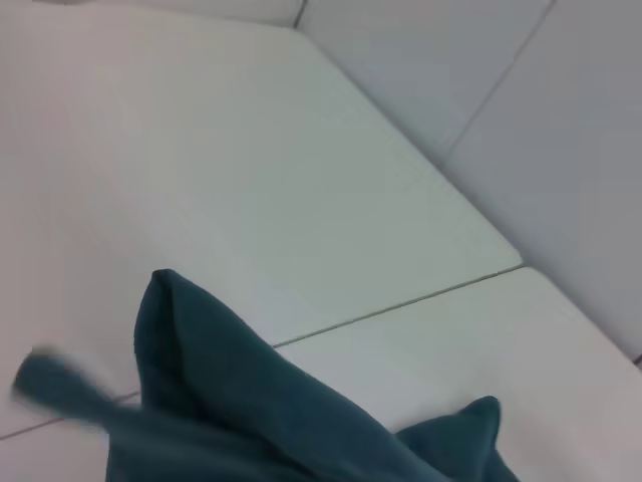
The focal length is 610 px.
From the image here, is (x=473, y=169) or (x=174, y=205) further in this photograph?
(x=473, y=169)

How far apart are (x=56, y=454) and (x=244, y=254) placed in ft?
0.864

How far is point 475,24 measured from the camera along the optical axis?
863 mm

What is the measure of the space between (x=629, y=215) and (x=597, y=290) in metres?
0.107

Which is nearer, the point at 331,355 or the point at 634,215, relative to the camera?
the point at 331,355

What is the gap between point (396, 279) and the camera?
26.78 inches

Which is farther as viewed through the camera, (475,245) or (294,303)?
(475,245)

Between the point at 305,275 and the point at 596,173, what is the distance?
41.2cm

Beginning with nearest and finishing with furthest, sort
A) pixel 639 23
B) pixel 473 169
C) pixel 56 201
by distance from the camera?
pixel 56 201 → pixel 639 23 → pixel 473 169

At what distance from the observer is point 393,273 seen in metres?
0.685

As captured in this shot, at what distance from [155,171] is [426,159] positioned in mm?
467

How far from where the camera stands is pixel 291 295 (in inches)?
23.14

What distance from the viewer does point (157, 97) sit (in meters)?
0.745

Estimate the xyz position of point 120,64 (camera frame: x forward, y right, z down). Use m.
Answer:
(0.766, -0.241, -0.223)

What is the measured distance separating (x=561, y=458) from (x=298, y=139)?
1.605ft

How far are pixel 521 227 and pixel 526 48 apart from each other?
240mm

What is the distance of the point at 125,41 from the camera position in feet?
2.667

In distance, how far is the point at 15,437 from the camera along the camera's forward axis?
387 millimetres

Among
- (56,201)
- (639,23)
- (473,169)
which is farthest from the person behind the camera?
(473,169)

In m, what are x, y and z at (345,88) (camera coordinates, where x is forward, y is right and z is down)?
(1.006, 0.051, -0.256)

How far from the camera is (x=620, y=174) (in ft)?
2.467

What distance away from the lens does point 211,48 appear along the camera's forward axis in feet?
2.980

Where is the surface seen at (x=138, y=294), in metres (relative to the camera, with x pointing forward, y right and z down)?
(0.510, -0.146, 0.042)
